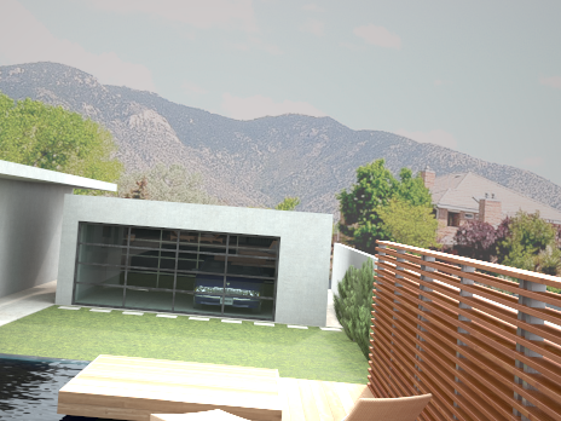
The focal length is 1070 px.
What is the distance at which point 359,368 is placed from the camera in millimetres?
19550

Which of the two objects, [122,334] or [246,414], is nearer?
[246,414]

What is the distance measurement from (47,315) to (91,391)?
48.8 ft

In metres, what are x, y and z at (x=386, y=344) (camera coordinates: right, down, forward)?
(1.11, 1.40, 11.63)

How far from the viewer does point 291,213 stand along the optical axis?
27.0m

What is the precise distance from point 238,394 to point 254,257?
16826 millimetres

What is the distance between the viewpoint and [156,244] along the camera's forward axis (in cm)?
2709

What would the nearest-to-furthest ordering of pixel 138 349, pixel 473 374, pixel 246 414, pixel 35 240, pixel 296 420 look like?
pixel 473 374 < pixel 246 414 < pixel 296 420 < pixel 138 349 < pixel 35 240

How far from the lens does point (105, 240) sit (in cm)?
2705

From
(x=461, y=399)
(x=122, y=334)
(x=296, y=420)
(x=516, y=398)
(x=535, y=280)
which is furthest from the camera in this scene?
(x=122, y=334)

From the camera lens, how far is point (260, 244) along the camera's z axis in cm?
2714

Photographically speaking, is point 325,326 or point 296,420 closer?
point 296,420

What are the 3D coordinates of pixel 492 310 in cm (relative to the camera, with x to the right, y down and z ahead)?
(126, 59, 660)

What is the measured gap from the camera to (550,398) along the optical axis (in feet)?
18.3

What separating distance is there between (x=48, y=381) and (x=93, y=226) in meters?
15.8

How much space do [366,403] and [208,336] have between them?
15693 millimetres

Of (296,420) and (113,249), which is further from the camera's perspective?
(113,249)

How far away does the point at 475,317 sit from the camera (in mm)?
7066

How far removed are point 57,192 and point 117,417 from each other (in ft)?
81.5

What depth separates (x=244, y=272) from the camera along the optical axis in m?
27.1

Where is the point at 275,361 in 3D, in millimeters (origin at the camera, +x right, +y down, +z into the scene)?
(-116, 2680, 19536)

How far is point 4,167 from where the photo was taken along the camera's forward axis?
2036cm

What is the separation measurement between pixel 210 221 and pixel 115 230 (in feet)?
8.03
